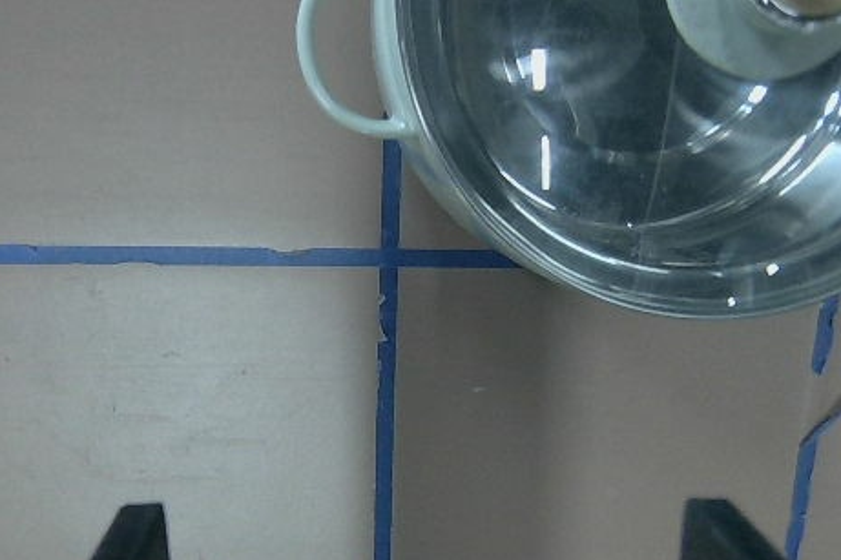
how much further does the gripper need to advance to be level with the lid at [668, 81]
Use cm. About 25.7 centimetres.
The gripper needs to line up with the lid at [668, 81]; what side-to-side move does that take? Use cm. 12.2 centimetres to the right or so.
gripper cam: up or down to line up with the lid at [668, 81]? Up in the wrist-cam view.
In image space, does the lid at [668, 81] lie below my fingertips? No.
